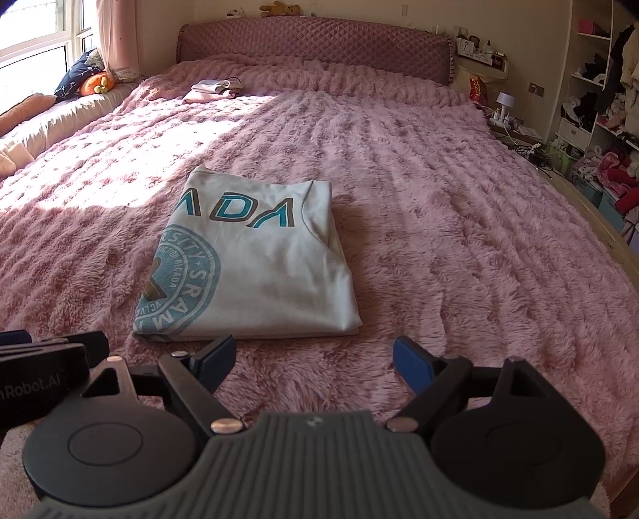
**What's the depth to the quilted headboard located at (319, 52)? In mm, please.**
About 1664mm.

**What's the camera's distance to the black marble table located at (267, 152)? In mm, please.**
I don't see any black marble table in this image.

**Where in the image do you see the small folded pink-and-white garment, and how far from the camera (in mm)?**
(213, 90), 1227mm

**At which pixel can you see the fluffy pink bedspread, and how far away, in mm?**
(459, 223), 449mm

**Is the gap between the camera and the spot at (359, 116) smaller than 500mm? Return a boolean.**
False

**What distance separates the spot at (247, 76) from the spot at (446, 159)? In mm, please.**
About 1362mm.

